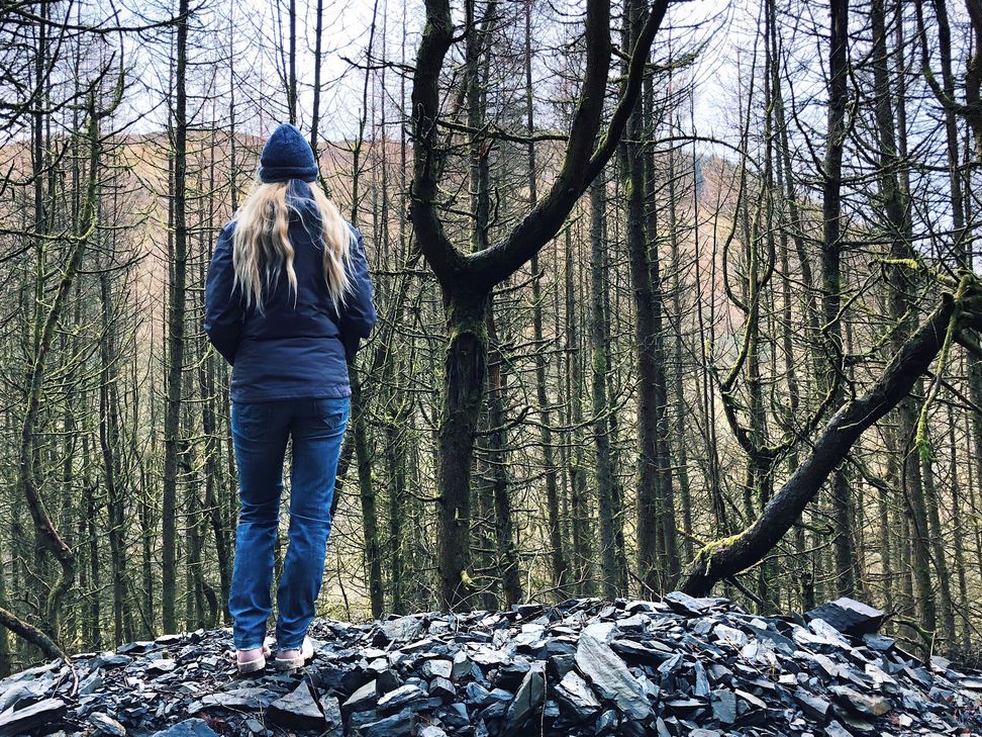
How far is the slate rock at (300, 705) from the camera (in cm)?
318.9
